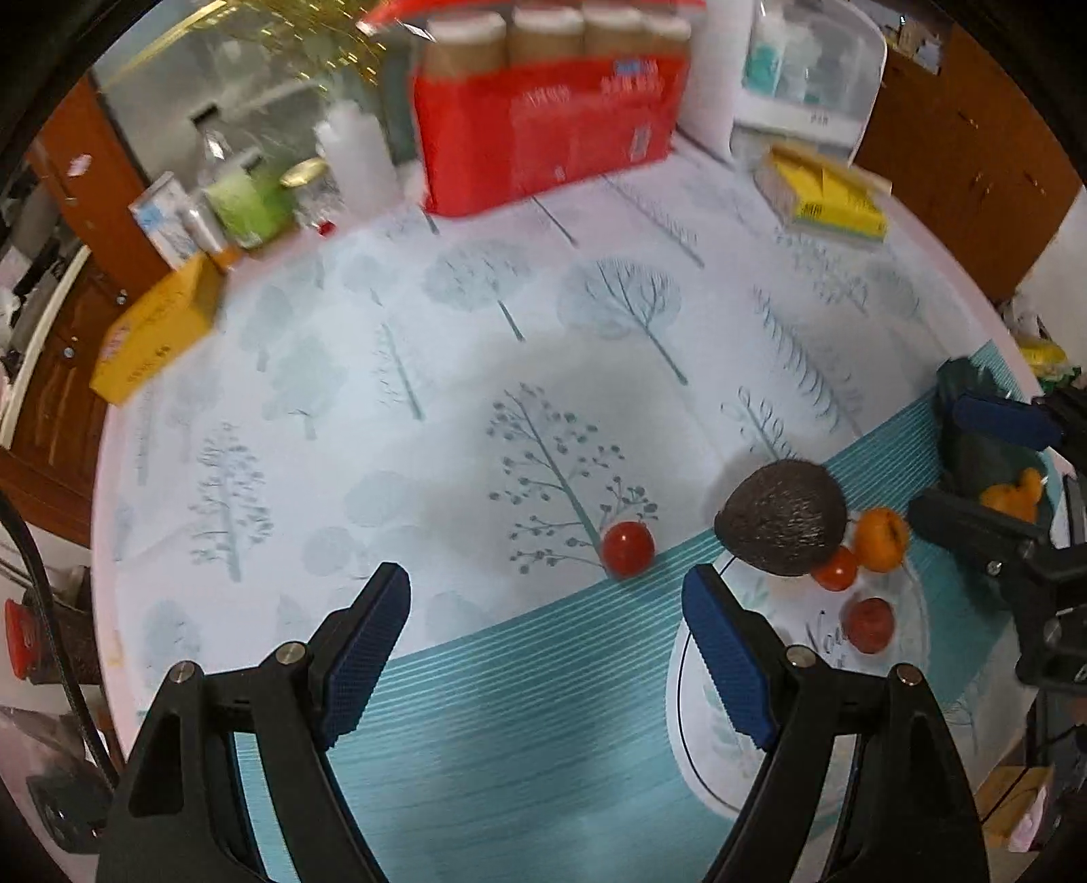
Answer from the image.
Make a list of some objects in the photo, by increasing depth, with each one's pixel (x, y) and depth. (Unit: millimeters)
1. white plate: [719, 764]; 164 mm
2. dark brown avocado: [788, 517]; 165 mm
3. red cherry tomato: [869, 623]; 165 mm
4. small orange fruit: [881, 537]; 178 mm
5. red cherry tomato: [840, 572]; 180 mm
6. red cherry tomato: [628, 549]; 193 mm
7. white plastic bottle: [352, 141]; 269 mm
8. yellow box: [804, 188]; 282 mm
9. glass jar: [317, 201]; 329 mm

